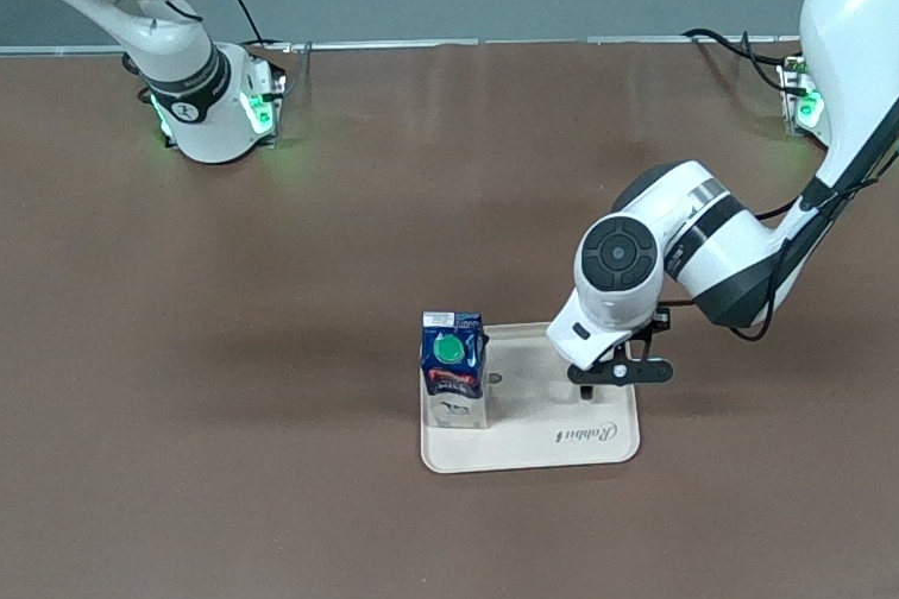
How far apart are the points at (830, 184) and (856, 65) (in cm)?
9.5
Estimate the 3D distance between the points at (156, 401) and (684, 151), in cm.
90.3
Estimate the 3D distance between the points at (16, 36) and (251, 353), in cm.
208.2
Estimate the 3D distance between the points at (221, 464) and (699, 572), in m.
0.68
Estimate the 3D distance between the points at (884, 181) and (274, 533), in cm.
106.7
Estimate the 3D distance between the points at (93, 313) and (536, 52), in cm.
83.1
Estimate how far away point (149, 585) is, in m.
1.05
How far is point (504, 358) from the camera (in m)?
1.16
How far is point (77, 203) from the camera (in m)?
1.26
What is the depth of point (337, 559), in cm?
105.6
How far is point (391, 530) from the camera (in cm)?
106.7
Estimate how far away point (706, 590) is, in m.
1.03
